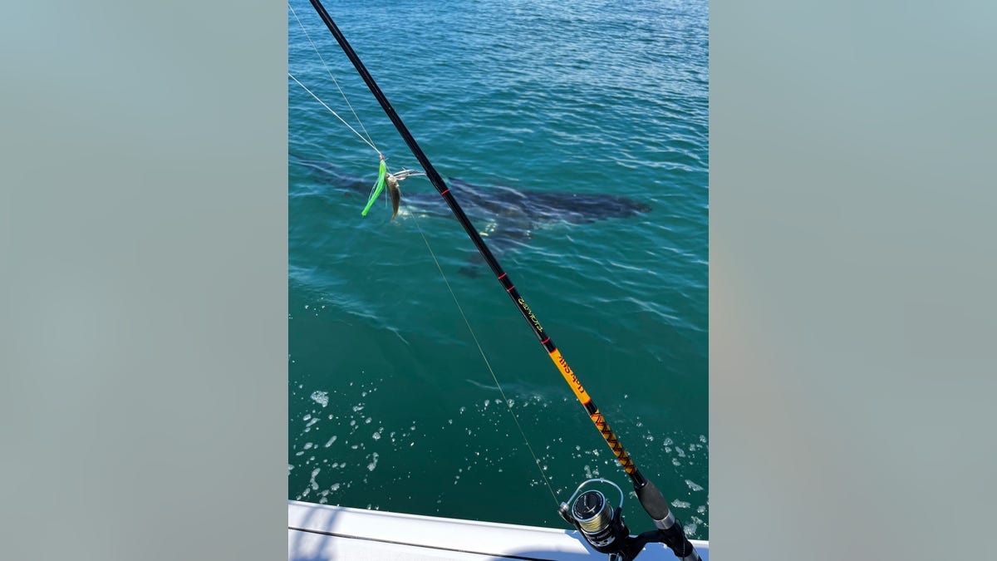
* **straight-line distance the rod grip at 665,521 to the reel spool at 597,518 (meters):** 0.10
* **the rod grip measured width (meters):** 0.03
